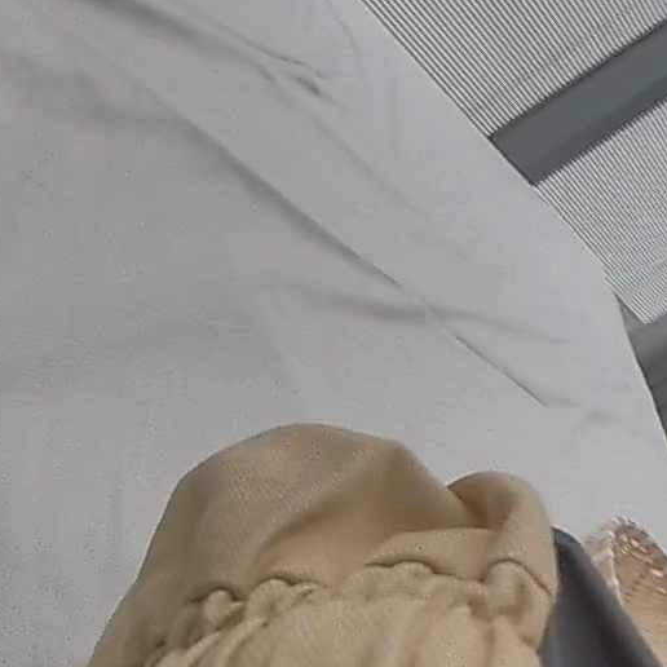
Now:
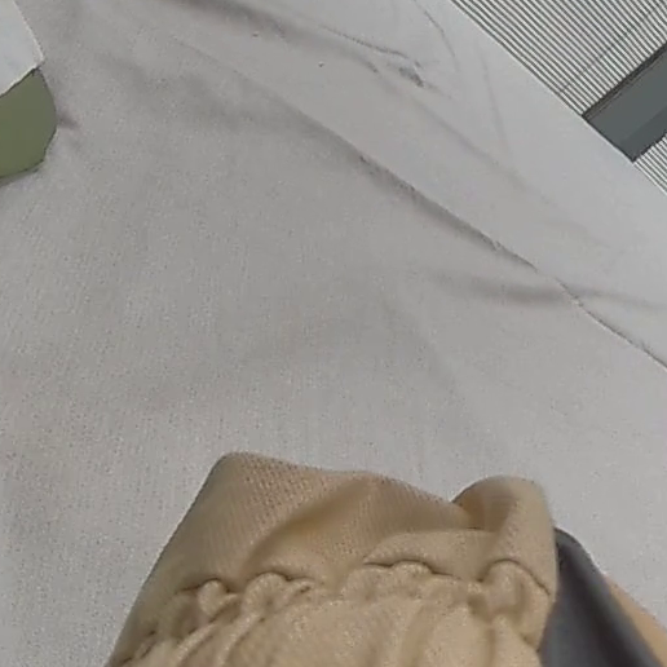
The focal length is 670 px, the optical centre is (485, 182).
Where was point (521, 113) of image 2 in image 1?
[421, 129]
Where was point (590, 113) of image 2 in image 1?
[496, 134]
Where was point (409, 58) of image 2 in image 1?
[311, 68]
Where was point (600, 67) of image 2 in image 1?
[515, 91]
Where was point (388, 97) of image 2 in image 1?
[280, 107]
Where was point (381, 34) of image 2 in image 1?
[287, 41]
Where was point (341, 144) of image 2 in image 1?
[223, 151]
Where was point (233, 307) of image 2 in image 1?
[89, 301]
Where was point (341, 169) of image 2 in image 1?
[218, 176]
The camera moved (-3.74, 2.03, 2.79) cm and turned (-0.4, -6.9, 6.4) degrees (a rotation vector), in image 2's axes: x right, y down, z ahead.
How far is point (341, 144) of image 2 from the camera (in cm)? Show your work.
In image 1: (223, 151)
Lens distortion: too large to triangulate
Estimated depth ≈ 49.9 cm
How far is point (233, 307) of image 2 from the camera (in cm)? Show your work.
In image 1: (89, 301)
Lens distortion: too large to triangulate
Estimated depth ≈ 31.8 cm
